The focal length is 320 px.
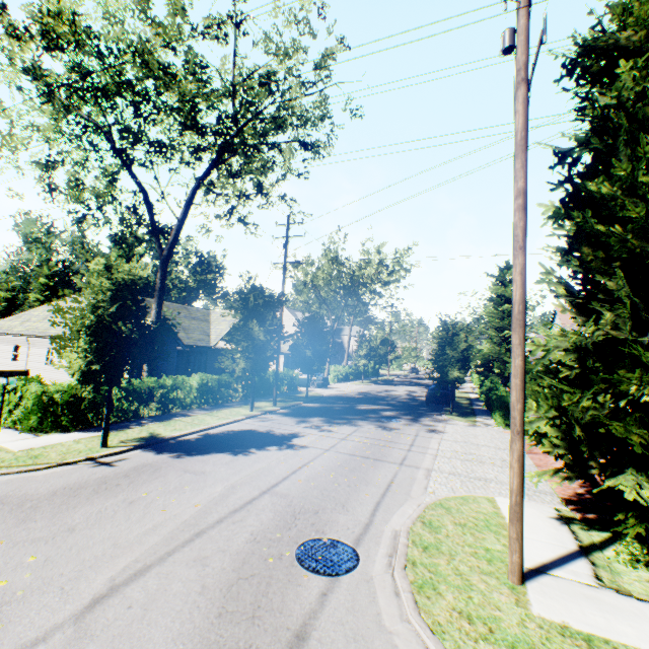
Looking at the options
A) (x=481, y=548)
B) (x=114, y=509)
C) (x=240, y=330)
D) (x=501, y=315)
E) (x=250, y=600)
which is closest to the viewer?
(x=250, y=600)

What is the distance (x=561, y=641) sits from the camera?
4.15m

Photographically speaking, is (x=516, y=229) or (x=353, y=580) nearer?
(x=353, y=580)

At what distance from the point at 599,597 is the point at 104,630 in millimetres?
7025

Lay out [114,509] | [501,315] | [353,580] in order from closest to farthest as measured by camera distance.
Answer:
[353,580] → [114,509] → [501,315]

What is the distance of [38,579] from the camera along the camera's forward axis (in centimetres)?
473

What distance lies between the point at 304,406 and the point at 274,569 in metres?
16.1

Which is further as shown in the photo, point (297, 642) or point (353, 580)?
point (353, 580)

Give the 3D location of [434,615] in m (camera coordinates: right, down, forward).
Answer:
(1.51, 3.98, 4.45)

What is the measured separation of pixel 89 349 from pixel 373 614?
9.86 metres

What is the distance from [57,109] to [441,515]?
60.8ft

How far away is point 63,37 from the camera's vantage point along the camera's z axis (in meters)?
12.6

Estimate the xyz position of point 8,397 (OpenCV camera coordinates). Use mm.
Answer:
(-11742, 2695, 12062)

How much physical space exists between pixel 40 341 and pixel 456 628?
34710mm

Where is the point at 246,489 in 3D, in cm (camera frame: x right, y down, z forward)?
(-197, 418, 823)

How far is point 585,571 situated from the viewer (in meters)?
5.63

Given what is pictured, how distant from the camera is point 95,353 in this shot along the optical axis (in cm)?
1000

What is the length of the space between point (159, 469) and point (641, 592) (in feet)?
34.5

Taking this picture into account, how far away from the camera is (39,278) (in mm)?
56969

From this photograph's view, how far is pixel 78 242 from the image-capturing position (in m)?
73.5

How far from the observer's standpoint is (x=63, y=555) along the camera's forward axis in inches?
208

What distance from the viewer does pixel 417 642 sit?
4.09m

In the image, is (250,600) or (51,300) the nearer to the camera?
(250,600)
